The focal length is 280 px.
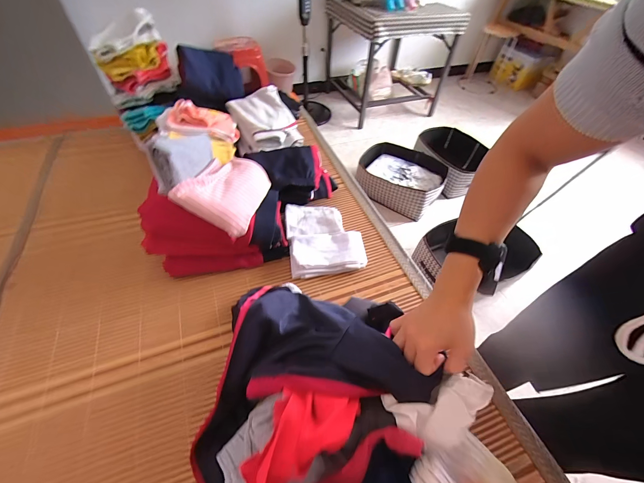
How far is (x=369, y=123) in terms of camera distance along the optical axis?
2.143 metres

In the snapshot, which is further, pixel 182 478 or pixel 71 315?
pixel 71 315

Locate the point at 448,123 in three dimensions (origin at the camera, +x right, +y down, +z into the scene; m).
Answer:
(1.020, -0.947, 2.234)

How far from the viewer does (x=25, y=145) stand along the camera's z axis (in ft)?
3.012

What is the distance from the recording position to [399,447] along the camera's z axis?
300 millimetres

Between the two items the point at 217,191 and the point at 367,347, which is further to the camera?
the point at 217,191

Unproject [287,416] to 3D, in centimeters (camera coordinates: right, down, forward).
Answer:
(-3.6, 18.0, 28.5)

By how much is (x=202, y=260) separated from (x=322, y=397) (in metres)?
0.433

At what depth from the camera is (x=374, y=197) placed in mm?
1511

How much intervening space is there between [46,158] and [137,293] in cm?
69.5

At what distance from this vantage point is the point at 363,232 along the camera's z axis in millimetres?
740

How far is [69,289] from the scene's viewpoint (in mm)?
613

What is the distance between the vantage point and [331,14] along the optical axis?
78.15 inches

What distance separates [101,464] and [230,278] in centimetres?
36.1

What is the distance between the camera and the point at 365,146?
1939 mm

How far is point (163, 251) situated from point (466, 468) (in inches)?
24.56

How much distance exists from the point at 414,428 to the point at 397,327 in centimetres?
12.1

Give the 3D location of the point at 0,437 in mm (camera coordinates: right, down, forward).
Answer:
(-516, 315, 446)

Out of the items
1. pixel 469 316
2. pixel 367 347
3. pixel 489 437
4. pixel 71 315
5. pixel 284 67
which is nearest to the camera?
pixel 469 316

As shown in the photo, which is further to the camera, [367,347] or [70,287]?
[70,287]

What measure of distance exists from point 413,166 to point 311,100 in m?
1.287

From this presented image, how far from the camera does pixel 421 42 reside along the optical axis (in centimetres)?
208.6

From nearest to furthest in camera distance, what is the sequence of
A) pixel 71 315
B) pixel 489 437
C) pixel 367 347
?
pixel 367 347, pixel 489 437, pixel 71 315
